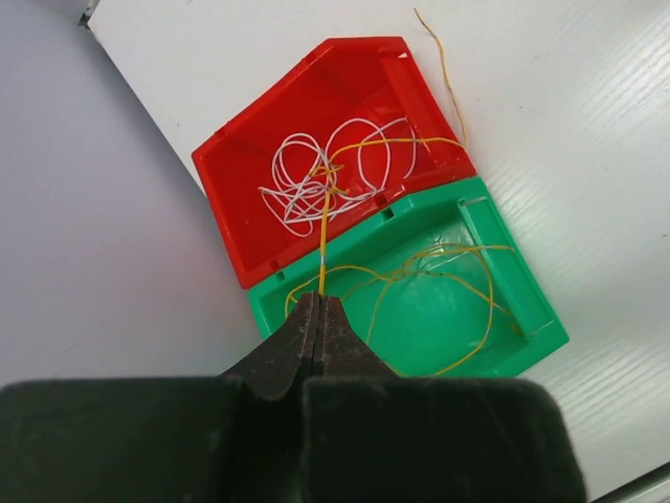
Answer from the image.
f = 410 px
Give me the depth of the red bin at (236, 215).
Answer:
0.318 m
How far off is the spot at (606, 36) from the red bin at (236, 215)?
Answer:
0.282 m
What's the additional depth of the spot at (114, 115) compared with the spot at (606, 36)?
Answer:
0.178 m
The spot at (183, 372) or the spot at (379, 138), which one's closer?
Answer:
the spot at (183, 372)
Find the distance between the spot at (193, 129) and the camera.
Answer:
0.424 m
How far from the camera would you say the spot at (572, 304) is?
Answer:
0.272 m
